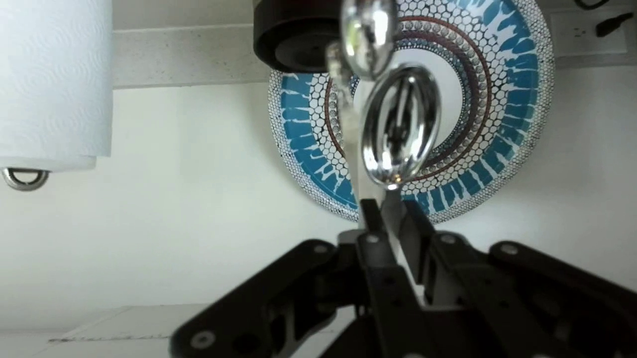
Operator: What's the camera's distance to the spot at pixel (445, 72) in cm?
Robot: ~55.4 cm
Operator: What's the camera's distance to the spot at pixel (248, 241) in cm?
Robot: ~67.6 cm
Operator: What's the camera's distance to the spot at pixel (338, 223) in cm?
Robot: ~66.9 cm
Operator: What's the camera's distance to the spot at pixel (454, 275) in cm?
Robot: ~10.0 cm
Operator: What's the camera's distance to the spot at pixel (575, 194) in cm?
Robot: ~64.9 cm
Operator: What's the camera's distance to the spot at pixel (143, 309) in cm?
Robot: ~67.8 cm
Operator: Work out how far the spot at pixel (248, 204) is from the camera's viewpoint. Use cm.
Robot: ~67.2 cm
